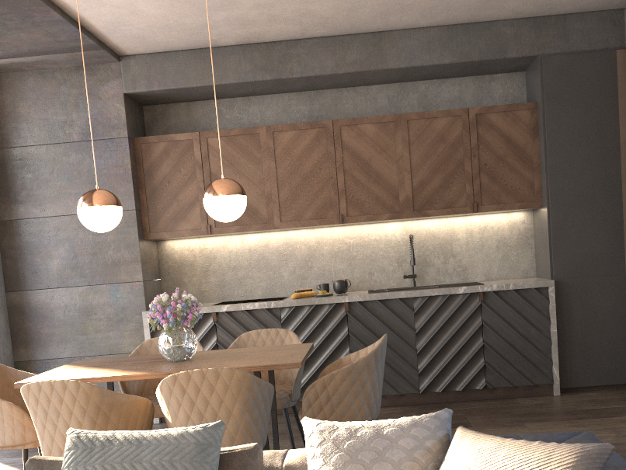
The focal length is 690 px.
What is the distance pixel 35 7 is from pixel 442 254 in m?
3.65

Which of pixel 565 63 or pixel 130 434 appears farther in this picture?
pixel 565 63

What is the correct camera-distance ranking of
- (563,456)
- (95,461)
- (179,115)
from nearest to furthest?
(563,456) < (95,461) < (179,115)

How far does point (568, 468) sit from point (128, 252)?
15.4 ft

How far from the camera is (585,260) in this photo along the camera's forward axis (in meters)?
5.54

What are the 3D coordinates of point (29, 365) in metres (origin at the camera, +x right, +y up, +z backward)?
(-2.43, -1.12, -5.91)

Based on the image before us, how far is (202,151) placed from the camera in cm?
597

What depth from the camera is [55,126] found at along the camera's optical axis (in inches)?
234

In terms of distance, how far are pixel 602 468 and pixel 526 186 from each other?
4.22 meters

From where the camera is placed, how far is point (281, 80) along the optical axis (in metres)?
5.85

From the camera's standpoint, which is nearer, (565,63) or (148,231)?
(565,63)

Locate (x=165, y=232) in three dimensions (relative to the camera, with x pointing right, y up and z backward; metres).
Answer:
(-1.27, 0.01, -5.98)

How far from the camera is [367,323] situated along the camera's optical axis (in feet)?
18.4

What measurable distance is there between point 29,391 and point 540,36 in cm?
462

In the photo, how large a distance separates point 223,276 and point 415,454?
14.3ft

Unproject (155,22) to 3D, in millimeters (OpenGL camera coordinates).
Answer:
(-1125, 1513, -5204)

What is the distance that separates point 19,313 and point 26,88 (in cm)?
188

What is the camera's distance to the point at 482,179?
5783 millimetres

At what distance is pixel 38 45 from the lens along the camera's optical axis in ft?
17.6

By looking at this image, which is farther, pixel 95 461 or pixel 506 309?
pixel 506 309

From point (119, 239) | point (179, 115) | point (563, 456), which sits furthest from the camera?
point (179, 115)

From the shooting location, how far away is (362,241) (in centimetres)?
619

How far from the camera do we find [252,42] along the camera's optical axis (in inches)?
229
